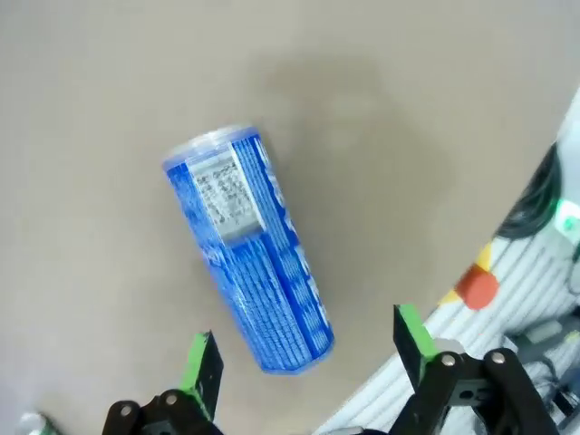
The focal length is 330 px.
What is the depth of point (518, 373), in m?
0.079
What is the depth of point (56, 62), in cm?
16.5
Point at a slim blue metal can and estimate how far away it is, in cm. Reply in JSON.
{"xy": [249, 246], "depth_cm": 15.5}
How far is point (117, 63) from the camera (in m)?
0.170
